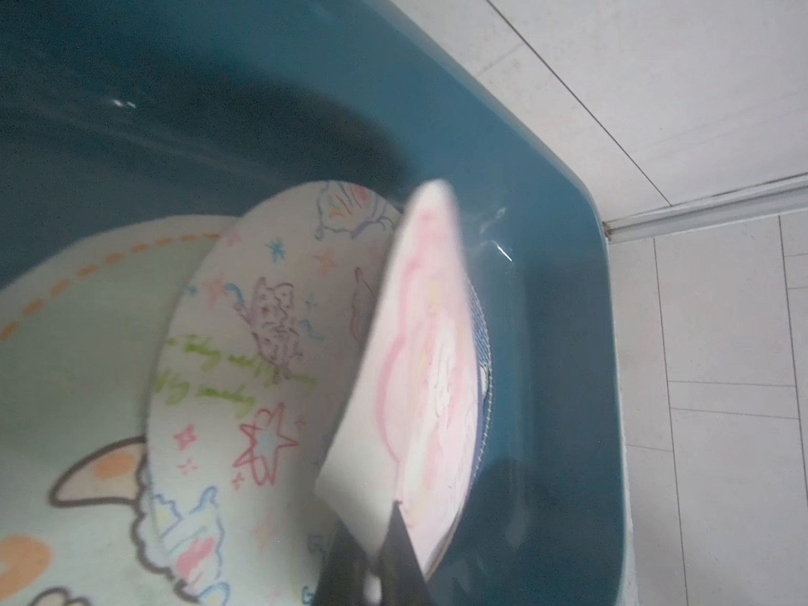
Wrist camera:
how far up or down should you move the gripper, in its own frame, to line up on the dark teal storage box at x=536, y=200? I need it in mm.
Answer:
up: 43mm
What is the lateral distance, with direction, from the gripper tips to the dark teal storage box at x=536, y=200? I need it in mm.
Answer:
right: 101mm
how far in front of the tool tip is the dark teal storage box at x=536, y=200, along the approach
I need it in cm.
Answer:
about 16.3cm
